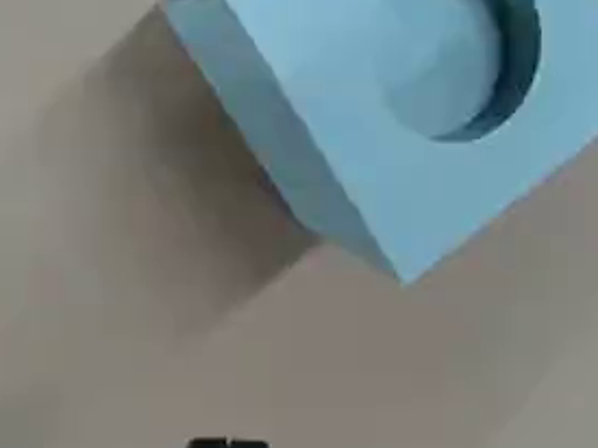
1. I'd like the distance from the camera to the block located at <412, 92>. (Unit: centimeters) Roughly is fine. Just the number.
23
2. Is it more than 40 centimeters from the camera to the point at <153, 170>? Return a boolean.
False
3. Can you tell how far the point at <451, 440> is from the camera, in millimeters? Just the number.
340
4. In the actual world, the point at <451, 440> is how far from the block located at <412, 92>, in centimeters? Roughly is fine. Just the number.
17
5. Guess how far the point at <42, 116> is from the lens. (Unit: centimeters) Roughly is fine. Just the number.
26
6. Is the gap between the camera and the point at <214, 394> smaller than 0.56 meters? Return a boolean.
True
